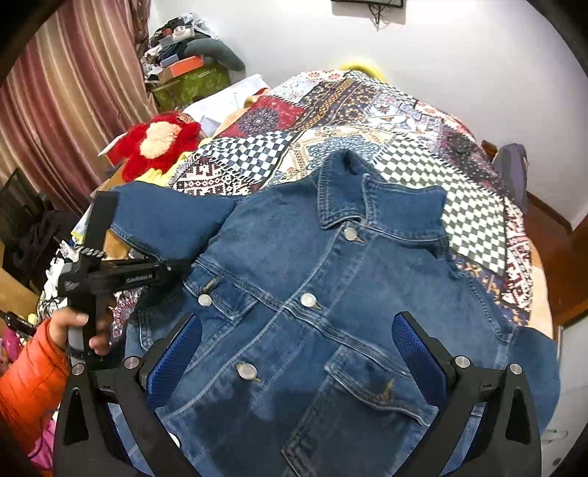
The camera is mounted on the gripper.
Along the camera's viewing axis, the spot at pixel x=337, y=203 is 11.0 inches out.
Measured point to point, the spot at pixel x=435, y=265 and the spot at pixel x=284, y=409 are 9.3 inches apart.
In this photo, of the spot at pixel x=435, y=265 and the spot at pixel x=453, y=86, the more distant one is the spot at pixel x=453, y=86.
